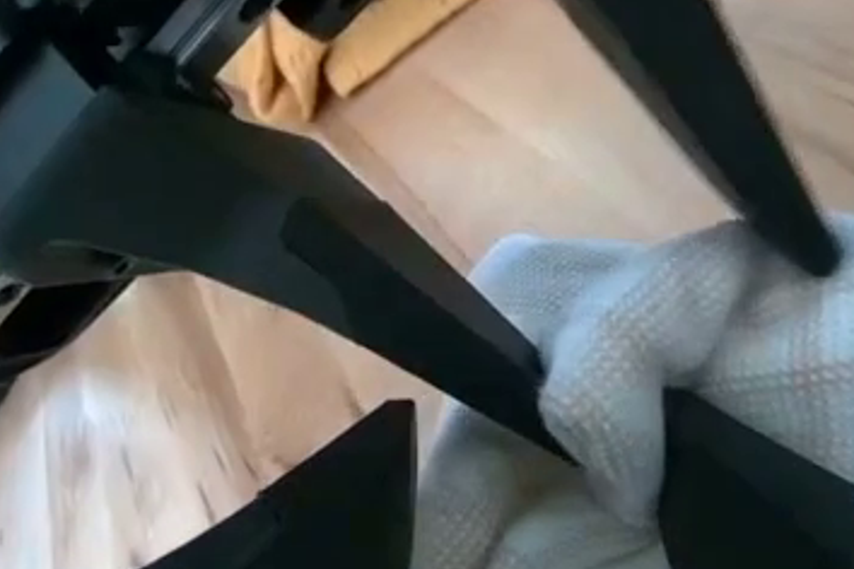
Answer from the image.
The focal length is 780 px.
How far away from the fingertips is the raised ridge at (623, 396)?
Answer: 14 millimeters
